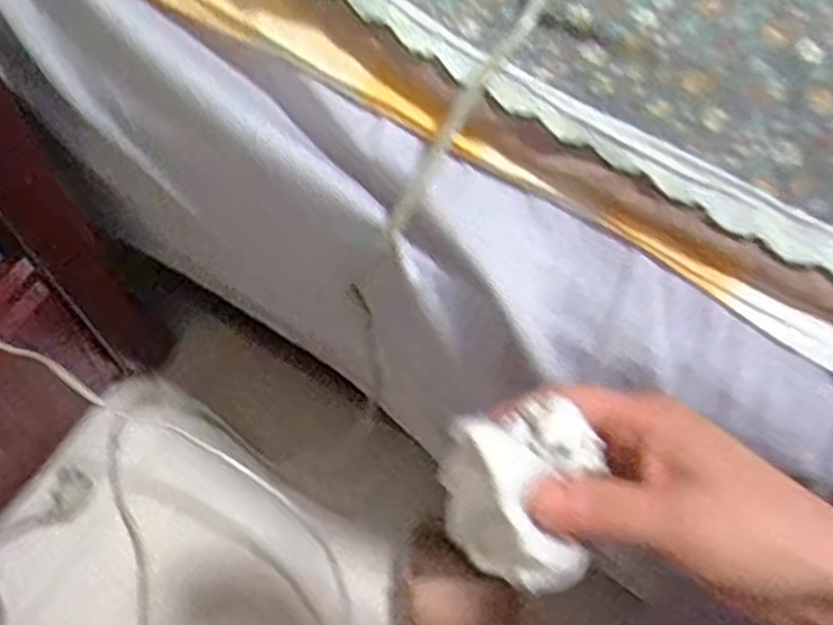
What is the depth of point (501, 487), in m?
0.300
